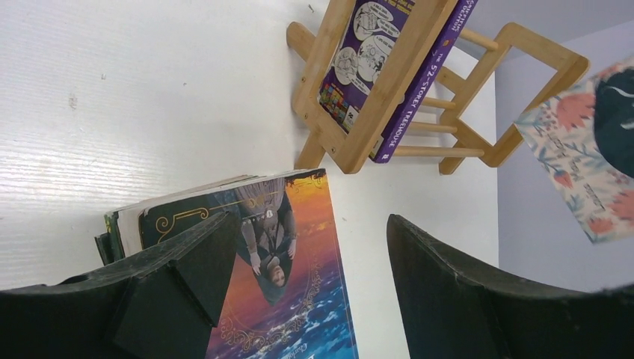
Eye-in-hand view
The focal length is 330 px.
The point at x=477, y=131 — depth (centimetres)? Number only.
74.4

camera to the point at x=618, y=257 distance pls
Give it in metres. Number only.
0.641

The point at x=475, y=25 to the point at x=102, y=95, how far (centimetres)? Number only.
70.1

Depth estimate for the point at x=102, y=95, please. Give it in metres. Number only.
0.305

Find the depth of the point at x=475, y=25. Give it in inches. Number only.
26.8

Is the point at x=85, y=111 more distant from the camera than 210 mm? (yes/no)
Yes

